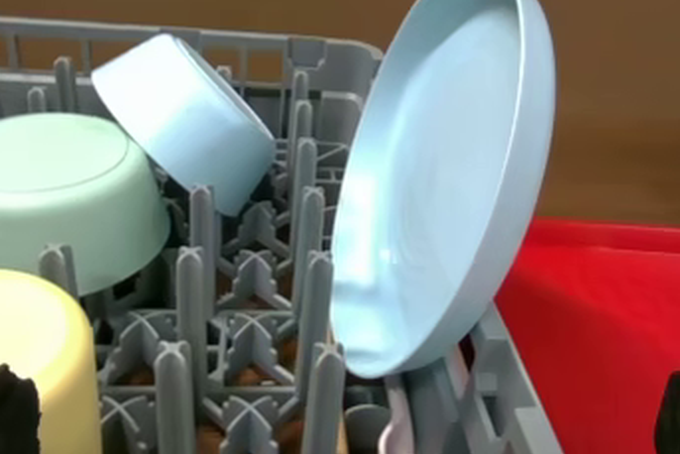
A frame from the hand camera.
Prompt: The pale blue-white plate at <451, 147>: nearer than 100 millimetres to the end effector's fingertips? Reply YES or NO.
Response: NO

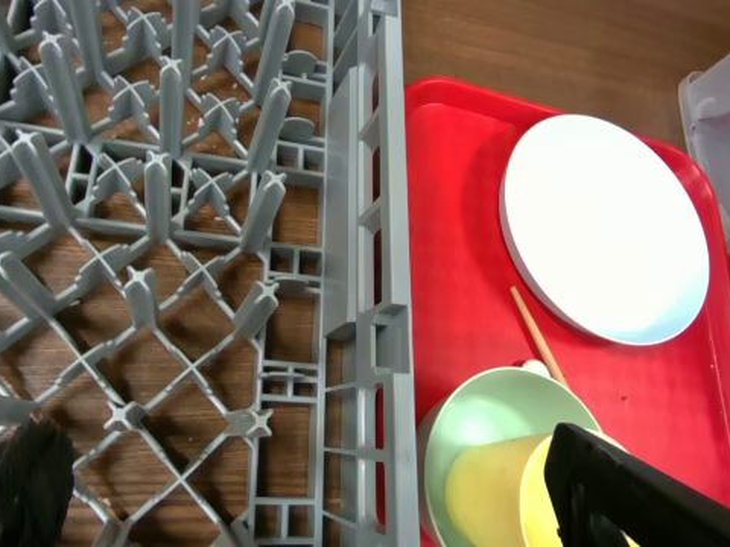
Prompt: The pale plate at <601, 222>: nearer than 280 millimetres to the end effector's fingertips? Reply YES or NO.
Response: NO

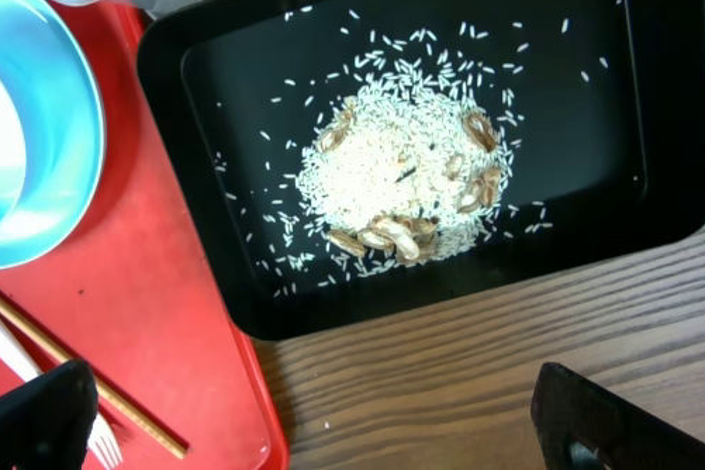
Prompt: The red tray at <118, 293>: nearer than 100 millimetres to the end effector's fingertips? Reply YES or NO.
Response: NO

